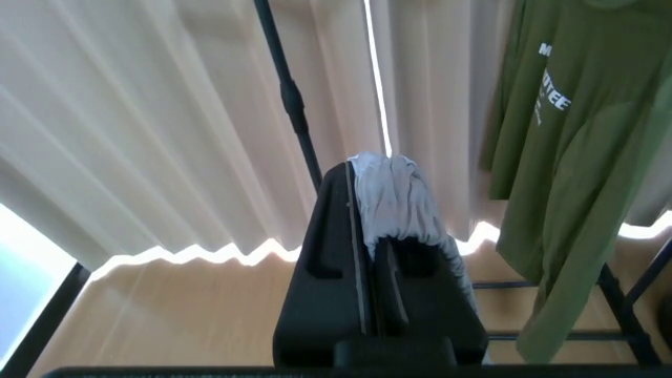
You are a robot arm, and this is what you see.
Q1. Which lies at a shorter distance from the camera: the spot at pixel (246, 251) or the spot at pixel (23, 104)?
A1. Of the spot at pixel (246, 251) and the spot at pixel (23, 104), the lower depth value goes to the spot at pixel (23, 104).

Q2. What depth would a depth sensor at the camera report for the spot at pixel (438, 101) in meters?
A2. The range from the camera to the spot at pixel (438, 101) is 0.84 metres.

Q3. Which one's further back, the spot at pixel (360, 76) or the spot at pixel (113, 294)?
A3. Of the spot at pixel (360, 76) and the spot at pixel (113, 294), the more remote from the camera is the spot at pixel (113, 294).

